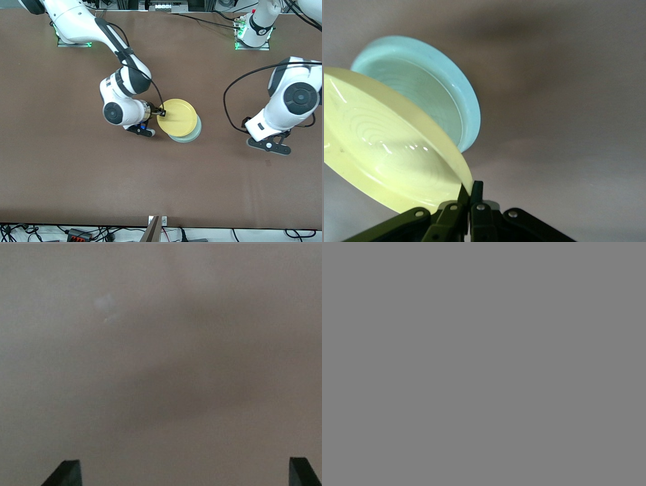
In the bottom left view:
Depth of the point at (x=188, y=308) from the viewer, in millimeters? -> 403 millimeters, roughly.
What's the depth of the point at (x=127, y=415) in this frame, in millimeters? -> I'd say 468 millimeters.
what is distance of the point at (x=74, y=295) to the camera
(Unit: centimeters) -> The point at (x=74, y=295) sits about 44 centimeters away.
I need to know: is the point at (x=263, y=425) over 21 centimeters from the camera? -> yep
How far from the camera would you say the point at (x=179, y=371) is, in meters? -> Looks like 0.43 meters.
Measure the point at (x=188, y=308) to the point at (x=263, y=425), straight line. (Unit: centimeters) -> They're about 17 centimeters apart.
